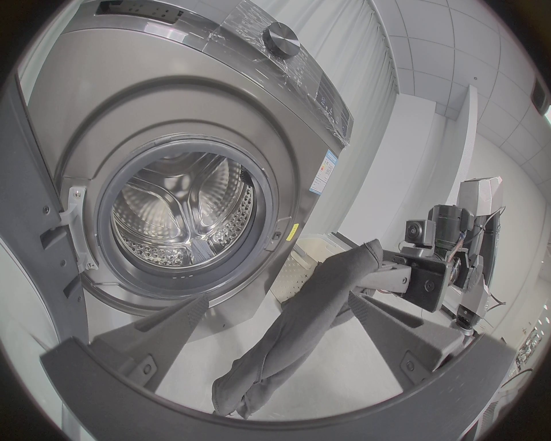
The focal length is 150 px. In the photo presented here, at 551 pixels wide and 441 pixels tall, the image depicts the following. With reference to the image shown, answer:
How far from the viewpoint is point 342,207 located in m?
2.115

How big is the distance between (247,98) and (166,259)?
52.8cm

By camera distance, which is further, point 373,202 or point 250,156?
point 373,202

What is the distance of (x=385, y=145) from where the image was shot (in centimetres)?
190.7

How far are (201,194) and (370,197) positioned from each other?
8.022 ft

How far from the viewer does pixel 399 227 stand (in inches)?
76.34

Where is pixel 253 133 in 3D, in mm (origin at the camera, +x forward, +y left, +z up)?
(207, 33, 132)

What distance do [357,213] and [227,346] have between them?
246.2cm

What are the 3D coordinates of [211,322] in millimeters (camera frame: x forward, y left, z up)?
(395, 203, -330)

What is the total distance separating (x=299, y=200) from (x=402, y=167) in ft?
8.212

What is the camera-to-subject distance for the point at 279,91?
0.590 feet

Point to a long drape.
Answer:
(298, 328)

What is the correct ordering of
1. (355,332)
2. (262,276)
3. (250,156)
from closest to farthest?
1. (250,156)
2. (262,276)
3. (355,332)

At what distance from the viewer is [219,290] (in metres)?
0.337

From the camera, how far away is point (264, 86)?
0.163 metres

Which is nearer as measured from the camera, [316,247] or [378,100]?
[316,247]

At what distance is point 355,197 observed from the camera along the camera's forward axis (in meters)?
2.294

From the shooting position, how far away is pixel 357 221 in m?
2.268
